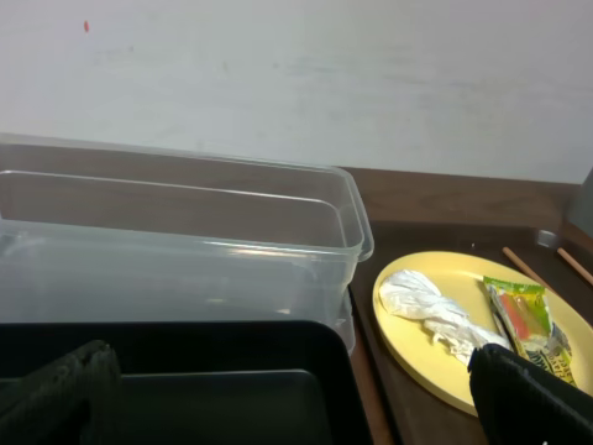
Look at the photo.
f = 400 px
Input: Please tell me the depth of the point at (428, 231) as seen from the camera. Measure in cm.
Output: Roughly 47.0 cm.
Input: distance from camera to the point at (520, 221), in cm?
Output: Around 53.4 cm.
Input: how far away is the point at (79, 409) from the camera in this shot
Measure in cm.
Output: Roughly 8.6 cm from the viewpoint.
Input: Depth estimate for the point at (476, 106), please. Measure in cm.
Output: Close to 59.4 cm.
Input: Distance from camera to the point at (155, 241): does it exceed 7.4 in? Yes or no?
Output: Yes.
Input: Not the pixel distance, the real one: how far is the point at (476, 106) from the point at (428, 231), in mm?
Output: About 248 mm.
